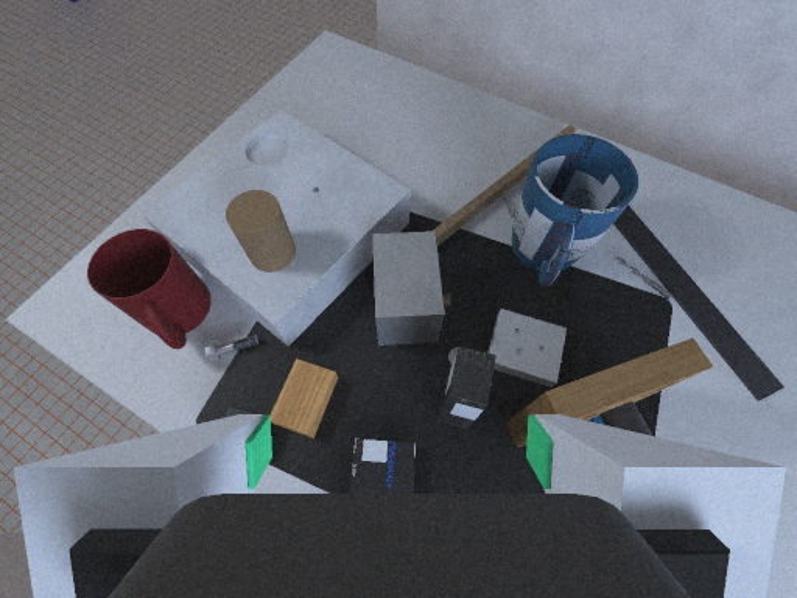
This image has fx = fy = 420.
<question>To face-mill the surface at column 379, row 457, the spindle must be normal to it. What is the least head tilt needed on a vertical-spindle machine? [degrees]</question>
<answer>around 0 degrees</answer>
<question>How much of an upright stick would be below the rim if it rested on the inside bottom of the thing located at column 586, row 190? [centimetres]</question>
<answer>around 11.9 centimeters</answer>
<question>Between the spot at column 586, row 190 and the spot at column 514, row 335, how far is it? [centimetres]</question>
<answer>around 17.9 centimeters</answer>
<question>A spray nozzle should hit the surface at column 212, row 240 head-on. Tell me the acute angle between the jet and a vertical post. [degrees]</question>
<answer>around 0 degrees</answer>
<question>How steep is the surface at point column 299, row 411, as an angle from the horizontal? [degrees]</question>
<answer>around 0 degrees</answer>
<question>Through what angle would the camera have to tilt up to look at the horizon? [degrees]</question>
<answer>around 64 degrees</answer>
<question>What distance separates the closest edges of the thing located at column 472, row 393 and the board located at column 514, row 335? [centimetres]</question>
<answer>around 2.6 centimeters</answer>
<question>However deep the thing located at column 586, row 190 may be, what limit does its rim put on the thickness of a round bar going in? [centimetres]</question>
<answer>around 8.9 centimeters</answer>
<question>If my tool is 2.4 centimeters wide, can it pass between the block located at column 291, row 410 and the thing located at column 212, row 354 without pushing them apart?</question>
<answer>yes</answer>
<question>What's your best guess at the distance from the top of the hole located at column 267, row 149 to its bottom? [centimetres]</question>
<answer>around 0.7 centimeters</answer>
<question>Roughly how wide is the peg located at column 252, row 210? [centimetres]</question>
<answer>around 4.6 centimeters</answer>
